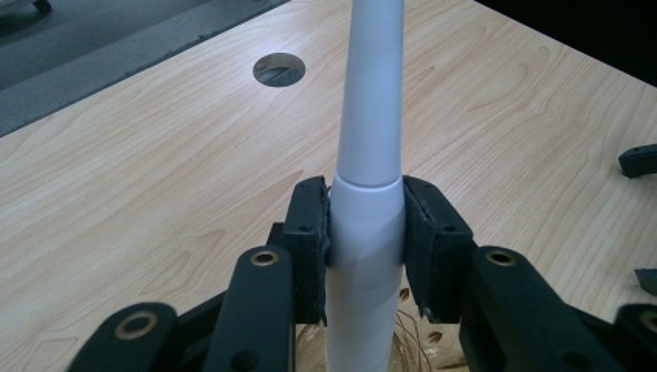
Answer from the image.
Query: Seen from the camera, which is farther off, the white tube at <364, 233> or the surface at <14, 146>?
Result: The surface at <14, 146>.
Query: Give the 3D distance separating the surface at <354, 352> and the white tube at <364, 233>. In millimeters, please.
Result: 48 mm.
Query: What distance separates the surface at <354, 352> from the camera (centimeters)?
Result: 11.0 cm.
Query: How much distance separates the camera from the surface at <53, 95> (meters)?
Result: 1.133 m.
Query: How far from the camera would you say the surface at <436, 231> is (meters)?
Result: 0.075 m.
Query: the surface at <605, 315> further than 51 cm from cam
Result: No.
